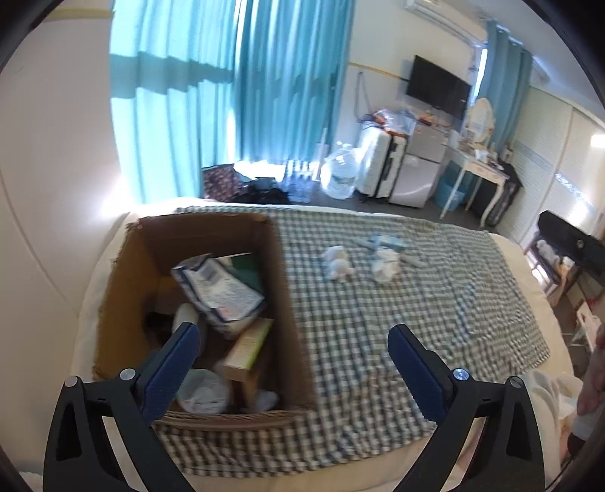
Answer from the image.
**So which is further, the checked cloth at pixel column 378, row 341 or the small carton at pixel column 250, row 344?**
the checked cloth

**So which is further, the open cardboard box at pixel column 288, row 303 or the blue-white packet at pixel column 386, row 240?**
the blue-white packet

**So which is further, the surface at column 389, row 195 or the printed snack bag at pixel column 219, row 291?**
the surface at column 389, row 195

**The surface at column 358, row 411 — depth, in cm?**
approximately 29.1 centimetres

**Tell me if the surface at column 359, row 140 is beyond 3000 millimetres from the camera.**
no

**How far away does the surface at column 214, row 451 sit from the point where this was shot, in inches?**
approximately 8.7 inches

